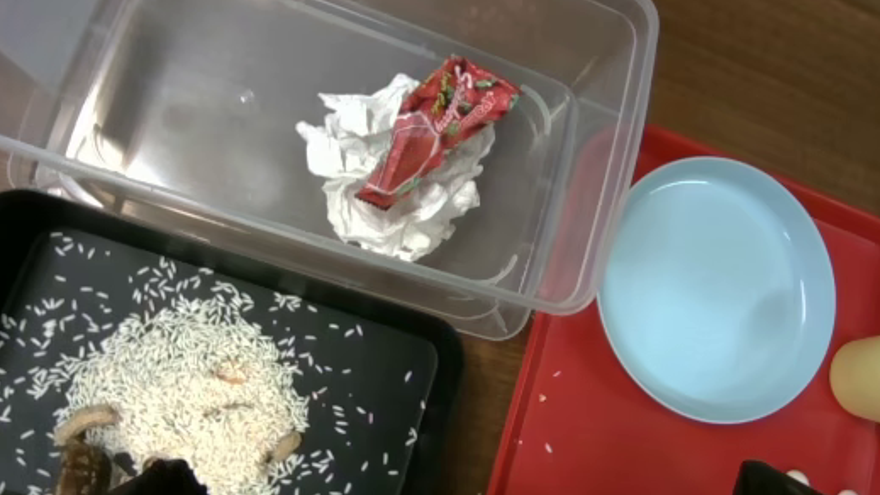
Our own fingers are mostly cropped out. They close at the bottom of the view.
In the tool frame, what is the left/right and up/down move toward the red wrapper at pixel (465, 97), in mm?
left 3 mm, then up 31 mm
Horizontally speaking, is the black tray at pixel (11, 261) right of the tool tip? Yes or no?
no
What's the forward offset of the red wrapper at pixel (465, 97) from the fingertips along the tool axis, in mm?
approx. 295 mm
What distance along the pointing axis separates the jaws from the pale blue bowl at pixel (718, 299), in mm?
approx. 282 mm
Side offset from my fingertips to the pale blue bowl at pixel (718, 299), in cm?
right 17.8 cm
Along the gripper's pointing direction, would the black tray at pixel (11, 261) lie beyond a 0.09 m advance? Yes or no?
yes
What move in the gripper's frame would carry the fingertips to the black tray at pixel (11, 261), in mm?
left 255 mm, then down 45 mm, then forward 209 mm
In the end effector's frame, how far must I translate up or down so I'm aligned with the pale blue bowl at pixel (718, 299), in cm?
down 10.4 cm
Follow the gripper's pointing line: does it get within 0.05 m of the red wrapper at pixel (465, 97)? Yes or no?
yes
